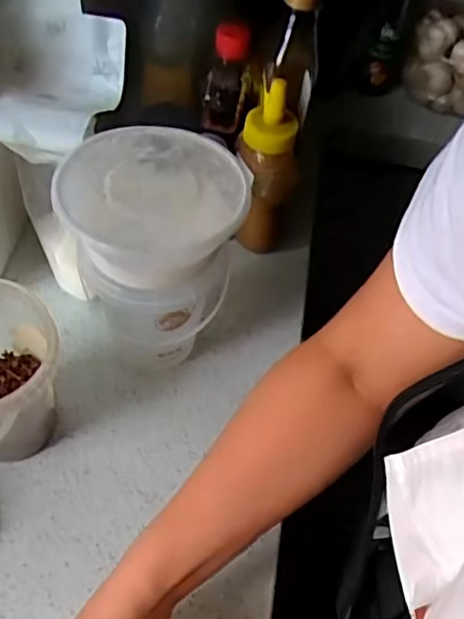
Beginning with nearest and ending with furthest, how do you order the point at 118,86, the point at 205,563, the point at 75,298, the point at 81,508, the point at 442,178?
the point at 442,178
the point at 205,563
the point at 81,508
the point at 118,86
the point at 75,298

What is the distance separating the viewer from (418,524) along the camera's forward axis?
27.8cm

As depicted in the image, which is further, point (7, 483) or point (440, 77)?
point (440, 77)

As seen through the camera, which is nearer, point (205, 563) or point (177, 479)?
point (205, 563)

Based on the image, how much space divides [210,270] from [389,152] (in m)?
0.49

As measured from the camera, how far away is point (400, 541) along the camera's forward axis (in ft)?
1.00

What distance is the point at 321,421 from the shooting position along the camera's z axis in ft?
1.22

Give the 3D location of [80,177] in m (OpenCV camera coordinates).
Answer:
(-0.114, -0.097, 0.459)

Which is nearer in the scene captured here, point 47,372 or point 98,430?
point 47,372

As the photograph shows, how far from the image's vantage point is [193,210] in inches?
17.68

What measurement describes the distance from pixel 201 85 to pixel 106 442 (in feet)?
1.19

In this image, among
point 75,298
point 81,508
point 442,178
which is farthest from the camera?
point 75,298

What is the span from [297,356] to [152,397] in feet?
0.73

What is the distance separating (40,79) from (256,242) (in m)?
0.27

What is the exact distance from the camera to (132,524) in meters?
0.50

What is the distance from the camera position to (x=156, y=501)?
0.51m

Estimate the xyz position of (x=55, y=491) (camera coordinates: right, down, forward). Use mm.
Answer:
(-156, 160, 506)

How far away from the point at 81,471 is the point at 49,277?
0.23 m

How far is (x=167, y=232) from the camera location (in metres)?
0.43

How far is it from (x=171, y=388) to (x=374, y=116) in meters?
0.53

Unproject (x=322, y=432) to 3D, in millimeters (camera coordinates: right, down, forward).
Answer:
(56, 78, 373)

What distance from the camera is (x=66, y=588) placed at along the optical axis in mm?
459

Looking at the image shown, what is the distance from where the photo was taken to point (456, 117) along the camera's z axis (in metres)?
0.86
